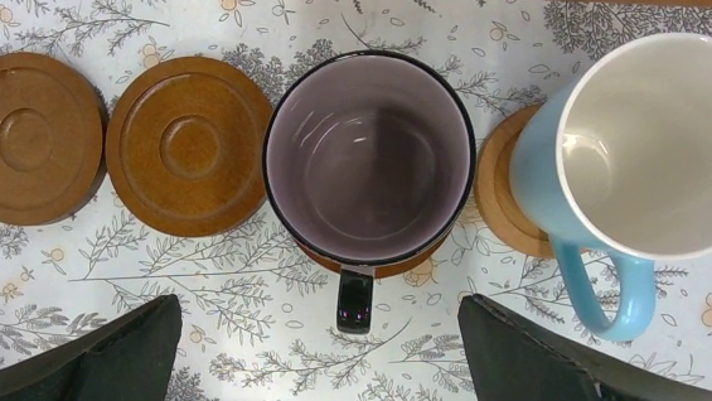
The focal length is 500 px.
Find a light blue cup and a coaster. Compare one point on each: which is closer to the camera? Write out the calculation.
Light blue cup: pixel (615, 163), depth ≈ 27.0 cm
Coaster: pixel (187, 126), depth ≈ 30.2 cm
Depths: 27.0 < 30.2
Closer to the camera: light blue cup
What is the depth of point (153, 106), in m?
0.301
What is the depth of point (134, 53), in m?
0.310
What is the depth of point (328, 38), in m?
0.297
